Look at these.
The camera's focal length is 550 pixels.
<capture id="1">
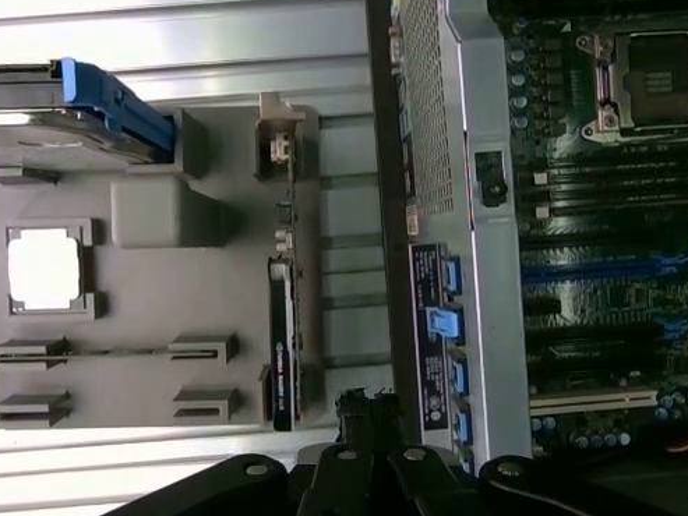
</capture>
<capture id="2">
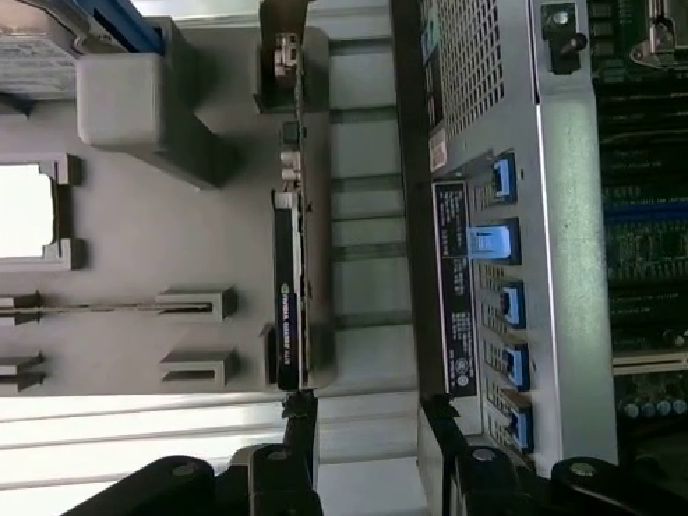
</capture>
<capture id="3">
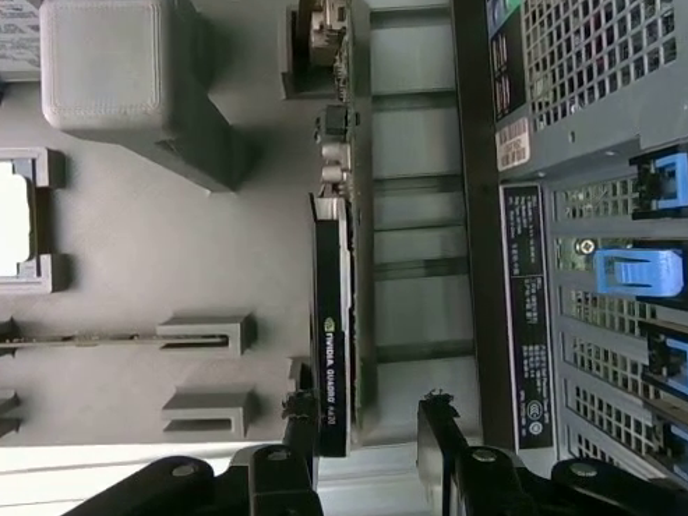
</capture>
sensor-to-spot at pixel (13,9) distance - 165 millimetres
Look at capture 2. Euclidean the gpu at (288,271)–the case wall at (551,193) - 121 millimetres
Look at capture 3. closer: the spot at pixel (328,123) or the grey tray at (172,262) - the spot at pixel (328,123)
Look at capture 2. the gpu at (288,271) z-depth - 237 millimetres
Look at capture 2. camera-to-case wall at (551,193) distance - 150 millimetres
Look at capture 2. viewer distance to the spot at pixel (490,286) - 277 millimetres
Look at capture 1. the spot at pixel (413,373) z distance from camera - 349 millimetres
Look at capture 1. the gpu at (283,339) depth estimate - 282 millimetres
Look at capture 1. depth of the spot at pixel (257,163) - 314 millimetres
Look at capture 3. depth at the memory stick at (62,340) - 232 millimetres
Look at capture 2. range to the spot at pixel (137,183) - 308 millimetres
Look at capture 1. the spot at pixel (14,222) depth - 337 millimetres
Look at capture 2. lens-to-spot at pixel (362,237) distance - 317 millimetres
